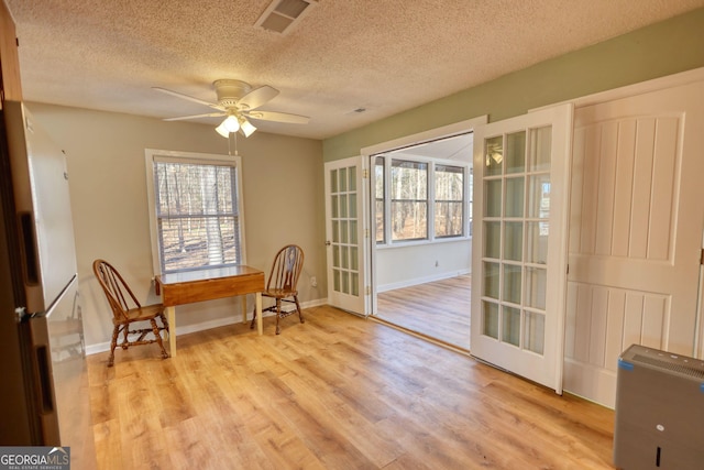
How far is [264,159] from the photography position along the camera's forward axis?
4.04 m

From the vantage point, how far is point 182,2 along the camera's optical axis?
1.54 m

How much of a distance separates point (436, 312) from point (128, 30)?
3.99m

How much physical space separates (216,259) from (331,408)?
92.0 inches

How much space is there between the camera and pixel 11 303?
98cm

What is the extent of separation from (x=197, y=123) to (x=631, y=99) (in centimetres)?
376

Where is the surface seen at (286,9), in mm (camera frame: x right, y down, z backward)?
(-323, -1113, -1603)

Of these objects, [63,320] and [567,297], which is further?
[567,297]

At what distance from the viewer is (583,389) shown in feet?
7.20

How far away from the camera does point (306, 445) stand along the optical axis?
184cm

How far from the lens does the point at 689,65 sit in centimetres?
173

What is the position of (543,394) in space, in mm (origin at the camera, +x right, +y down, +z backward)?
(1331, 1106, -2252)

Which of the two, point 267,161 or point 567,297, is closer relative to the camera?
point 567,297

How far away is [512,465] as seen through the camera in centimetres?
165

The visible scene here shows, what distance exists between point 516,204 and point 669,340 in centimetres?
116

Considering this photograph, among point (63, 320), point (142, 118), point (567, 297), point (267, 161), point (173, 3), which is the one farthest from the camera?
point (267, 161)

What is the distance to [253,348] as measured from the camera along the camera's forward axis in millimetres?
3176

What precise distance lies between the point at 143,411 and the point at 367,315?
8.08 ft

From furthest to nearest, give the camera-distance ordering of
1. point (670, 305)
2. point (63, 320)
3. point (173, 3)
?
point (670, 305), point (173, 3), point (63, 320)

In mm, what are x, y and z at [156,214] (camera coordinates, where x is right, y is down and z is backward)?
(-2041, -218, -3395)

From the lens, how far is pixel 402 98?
296 centimetres

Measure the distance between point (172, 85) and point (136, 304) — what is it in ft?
6.80

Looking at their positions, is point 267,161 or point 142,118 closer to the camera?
point 142,118
